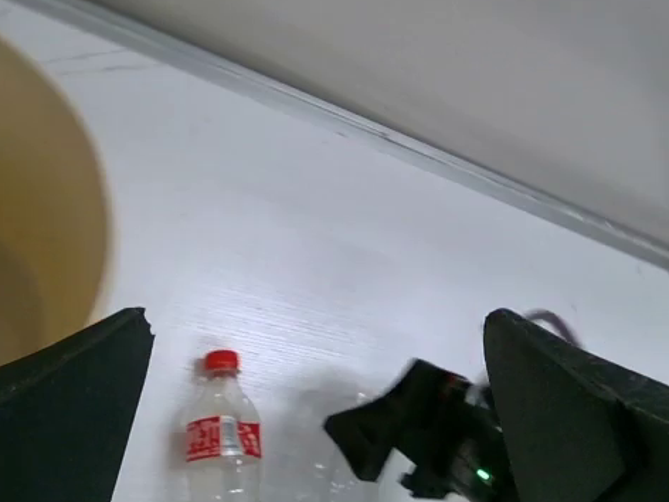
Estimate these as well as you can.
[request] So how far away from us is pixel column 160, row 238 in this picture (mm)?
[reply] Pixel column 160, row 238 sits 508mm from the camera.
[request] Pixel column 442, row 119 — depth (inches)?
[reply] The camera is separated from pixel column 442, row 119 by 26.8in.
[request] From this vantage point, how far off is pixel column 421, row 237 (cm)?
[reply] Along the camera's viewing axis, pixel column 421, row 237 is 65.5cm out.
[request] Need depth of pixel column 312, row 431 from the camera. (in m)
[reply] Relative to the camera, pixel column 312, row 431 sits at a depth of 0.519m.
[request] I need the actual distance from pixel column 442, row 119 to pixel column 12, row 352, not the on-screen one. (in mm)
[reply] The distance of pixel column 442, row 119 from pixel column 12, row 352 is about 518mm.
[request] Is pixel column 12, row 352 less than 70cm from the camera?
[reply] Yes.
